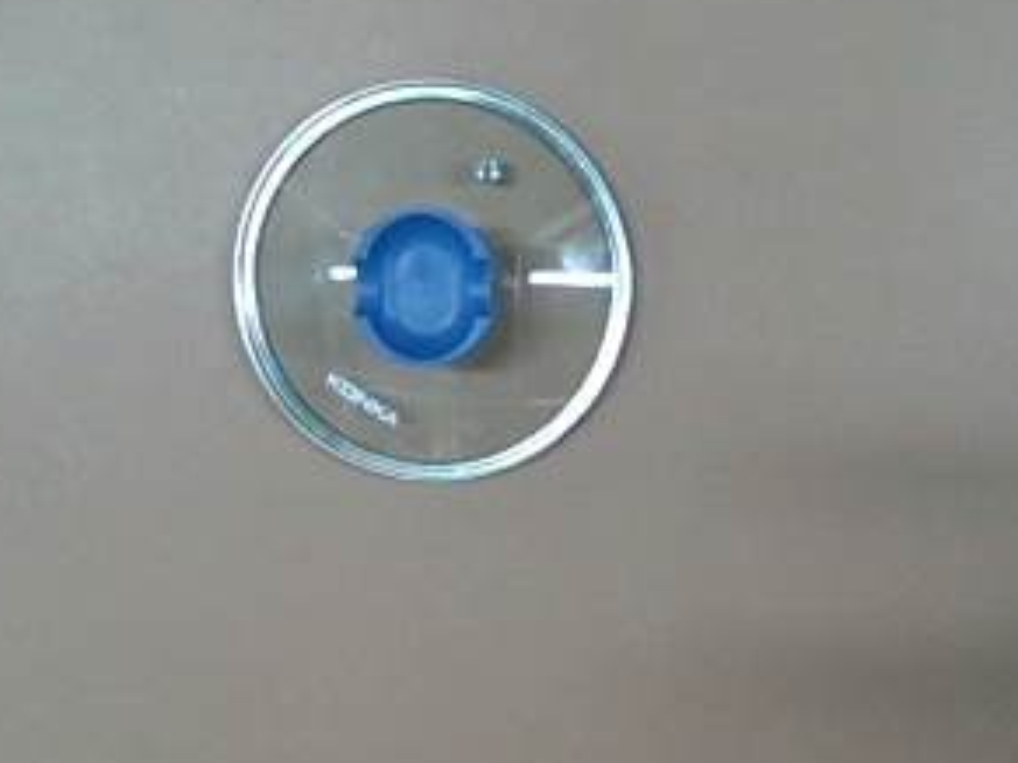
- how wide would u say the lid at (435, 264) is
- 17.3 cm.
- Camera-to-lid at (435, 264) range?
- 53.8 cm.
